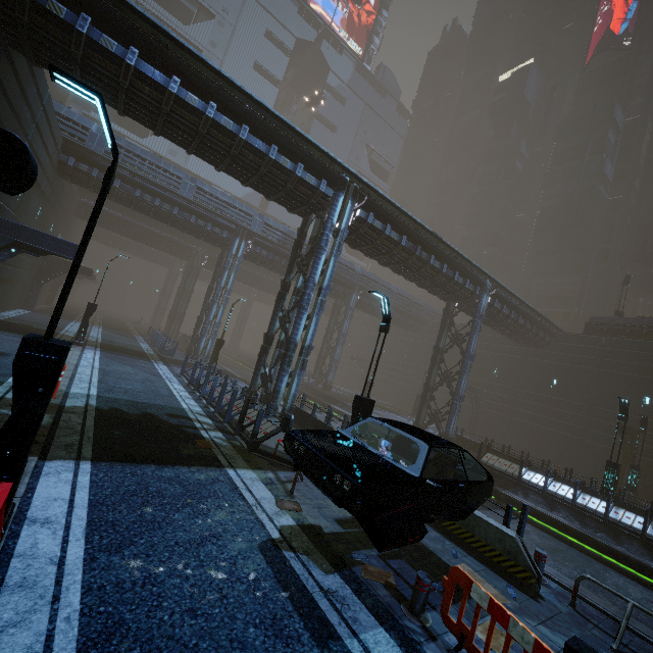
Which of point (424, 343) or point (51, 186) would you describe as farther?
point (424, 343)

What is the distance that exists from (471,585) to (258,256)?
2837cm

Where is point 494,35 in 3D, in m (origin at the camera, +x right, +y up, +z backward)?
(34.51, 59.89, -67.12)

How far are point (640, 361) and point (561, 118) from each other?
141ft

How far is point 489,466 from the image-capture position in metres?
18.5

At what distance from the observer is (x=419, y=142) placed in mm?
74875

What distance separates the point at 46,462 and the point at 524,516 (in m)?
10.4

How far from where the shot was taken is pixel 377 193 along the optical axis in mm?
16656

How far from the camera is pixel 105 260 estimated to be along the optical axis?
71438 millimetres

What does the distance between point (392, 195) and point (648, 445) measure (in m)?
66.5

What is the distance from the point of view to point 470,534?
761 cm

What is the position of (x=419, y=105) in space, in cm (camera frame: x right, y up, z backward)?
(2270, 5370, -7938)

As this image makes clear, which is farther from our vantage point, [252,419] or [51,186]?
[51,186]

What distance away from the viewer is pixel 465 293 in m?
22.7

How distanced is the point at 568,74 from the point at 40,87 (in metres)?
73.2

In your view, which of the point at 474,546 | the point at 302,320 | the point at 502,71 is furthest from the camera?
the point at 502,71

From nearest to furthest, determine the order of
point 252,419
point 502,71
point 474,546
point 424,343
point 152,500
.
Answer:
point 152,500 → point 474,546 → point 252,419 → point 424,343 → point 502,71

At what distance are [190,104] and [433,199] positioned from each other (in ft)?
221

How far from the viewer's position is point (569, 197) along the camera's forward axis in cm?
4516

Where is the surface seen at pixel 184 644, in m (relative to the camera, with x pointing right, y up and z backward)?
(-1.50, -3.34, -3.43)

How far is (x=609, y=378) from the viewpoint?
26.8 metres

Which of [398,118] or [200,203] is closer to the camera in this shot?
[200,203]

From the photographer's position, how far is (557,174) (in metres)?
47.0
